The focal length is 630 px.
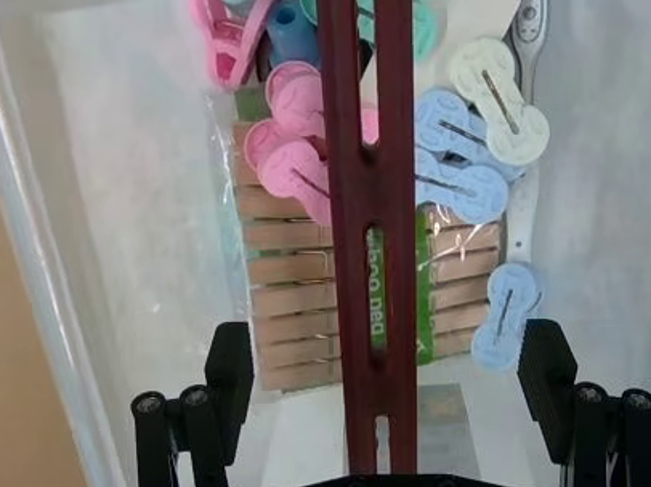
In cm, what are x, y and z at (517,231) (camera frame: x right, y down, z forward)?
(9.3, -0.6, 30.3)

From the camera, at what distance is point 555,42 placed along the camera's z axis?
0.905 feet

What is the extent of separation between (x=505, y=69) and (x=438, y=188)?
5.5cm

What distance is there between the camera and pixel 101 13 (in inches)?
11.62

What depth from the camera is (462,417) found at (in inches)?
12.33

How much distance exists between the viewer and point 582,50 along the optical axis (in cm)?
27.8

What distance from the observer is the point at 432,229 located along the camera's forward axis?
0.975ft

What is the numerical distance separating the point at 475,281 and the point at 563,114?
8.9 centimetres

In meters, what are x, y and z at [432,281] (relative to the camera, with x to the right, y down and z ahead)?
(0.052, 0.018, 0.305)

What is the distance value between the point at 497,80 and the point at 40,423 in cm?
38.4

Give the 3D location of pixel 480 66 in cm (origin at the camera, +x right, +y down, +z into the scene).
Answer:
(6.2, -7.1, 25.5)

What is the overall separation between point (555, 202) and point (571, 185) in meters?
0.01

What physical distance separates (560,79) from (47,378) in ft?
1.21

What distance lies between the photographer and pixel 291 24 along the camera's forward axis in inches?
9.97

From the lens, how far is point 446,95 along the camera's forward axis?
258 millimetres

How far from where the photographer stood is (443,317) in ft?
1.04

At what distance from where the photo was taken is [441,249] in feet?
0.99
